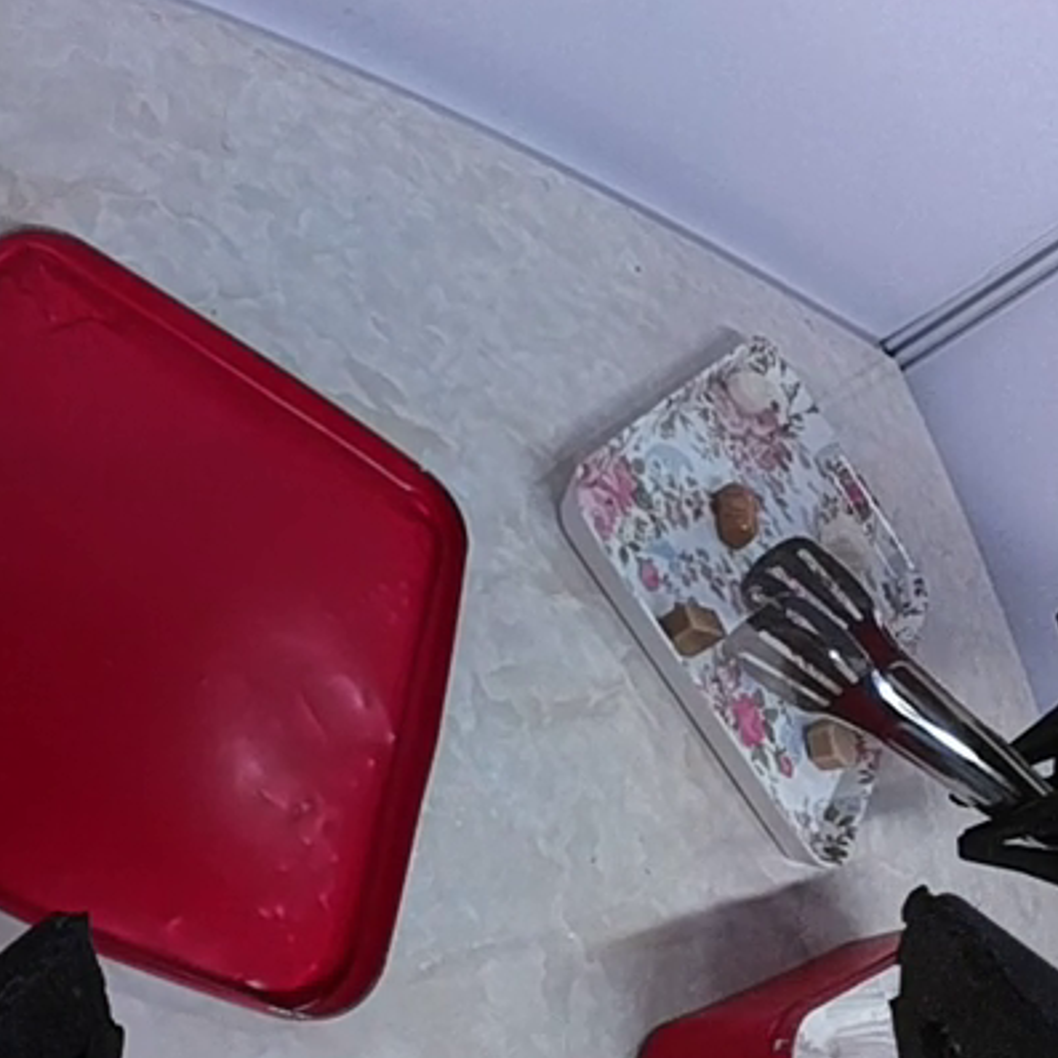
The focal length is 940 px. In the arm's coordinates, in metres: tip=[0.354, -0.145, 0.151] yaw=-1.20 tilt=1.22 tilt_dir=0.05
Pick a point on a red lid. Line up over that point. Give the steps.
Red lid: pixel (89, 619)
Going straight down, the gripper lands at: (101, 1019)
Offset right in the picture ≈ -0.020 m
Offset up in the picture ≈ 0.099 m
Picture right, in the arm's axes = (cos(yaw), sin(yaw)) = (cos(-1.20), sin(-1.20)) = (0.362, -0.932)
Picture up, in the arm's axes = (-sin(yaw), cos(yaw)) = (0.932, 0.362)
Move = offset right · picture right + offset up · picture up = -0.020 · (0.362, -0.932) + 0.099 · (0.932, 0.362) = (0.085, 0.054) m
Goal = tip + move = (0.354, -0.145) + (0.085, 0.054) = (0.439, -0.091) m
Distance to move = √(0.085² + 0.054²) = 0.101 m
Lined up before the move (within 0.02 m)? 0.101 ≥ 0.02, so no
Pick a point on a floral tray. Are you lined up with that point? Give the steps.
Floral tray: pixel (638, 499)
Going straight down, the gripper lands at: (101, 1019)
Offset right in the picture ≈ 0.199 m
Offset up in the picture ≈ 0.239 m
Picture right, in the arm's axes = (cos(yaw), sin(yaw)) = (cos(-1.20), sin(-1.20)) = (0.362, -0.932)
Picture up, in the arm's axes = (-sin(yaw), cos(yaw)) = (0.932, 0.362)
Move = offset right · picture right + offset up · picture up = 0.199 · (0.362, -0.932) + 0.239 · (0.932, 0.362) = (0.295, -0.099) m
Goal = tip + move = (0.354, -0.145) + (0.295, -0.099) = (0.649, -0.244) m
Distance to move = √(0.295² + (-0.099)²) = 0.311 m
Lined up (within 0.02 m)? 0.311 ≥ 0.02, so no
